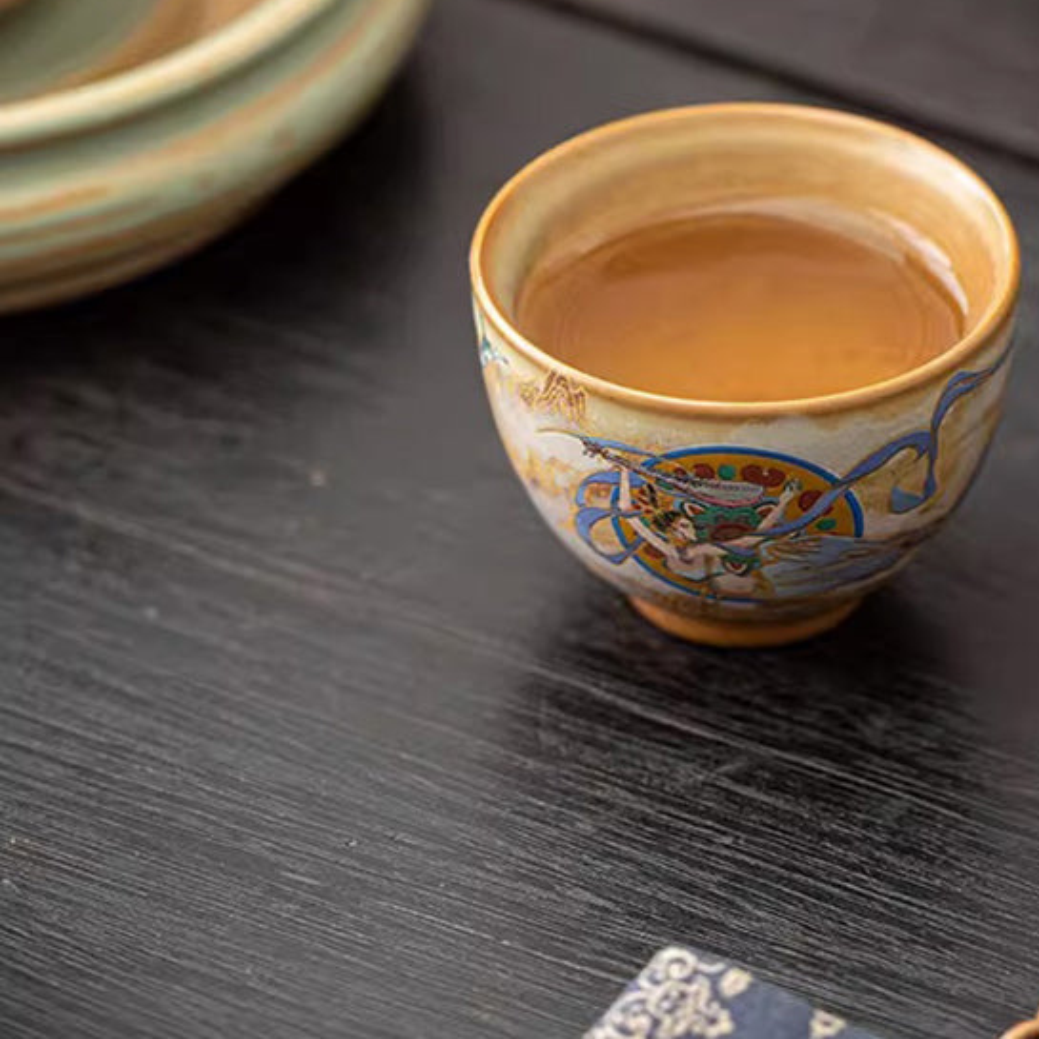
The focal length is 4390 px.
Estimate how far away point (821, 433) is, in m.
0.579
